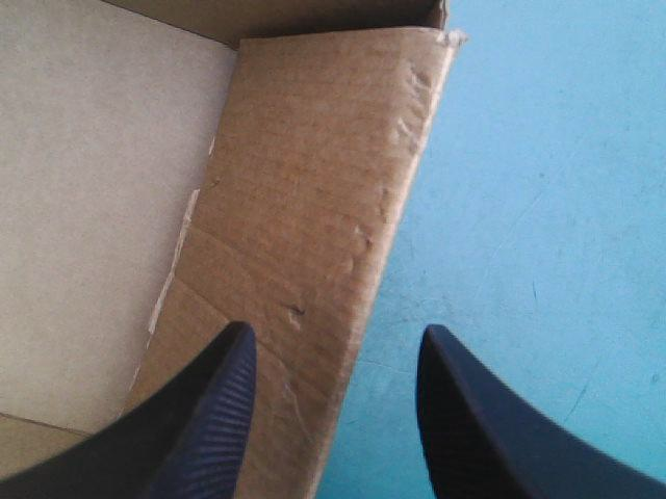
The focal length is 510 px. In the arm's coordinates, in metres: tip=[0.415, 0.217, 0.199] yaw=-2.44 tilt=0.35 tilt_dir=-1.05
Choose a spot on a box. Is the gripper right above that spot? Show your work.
Box: pixel (281, 233)
Going straight down, the gripper lands at: (334, 350)
Offset right in the image ~ -0.015 m
Offset up in the image ~ 0.029 m
Image right, in the arm's axes = (cos(yaw), sin(yaw)) = (cos(-2.44), sin(-2.44)) = (-0.764, -0.645)
Image up, in the arm's axes = (-sin(yaw), cos(yaw)) = (0.645, -0.764)
Move = offset right * image right + offset up * image up = -0.015 * (-0.764, -0.645) + 0.029 * (0.645, -0.764) = (0.030, -0.012) m
Target = tip + move = (0.415, 0.217) + (0.030, -0.012) = (0.445, 0.205) m
Distance to move = sqrt(0.030**2 + (-0.012)**2) = 0.032 m
Lined up (within 0.02 m)? 0.032 >= 0.02, so no
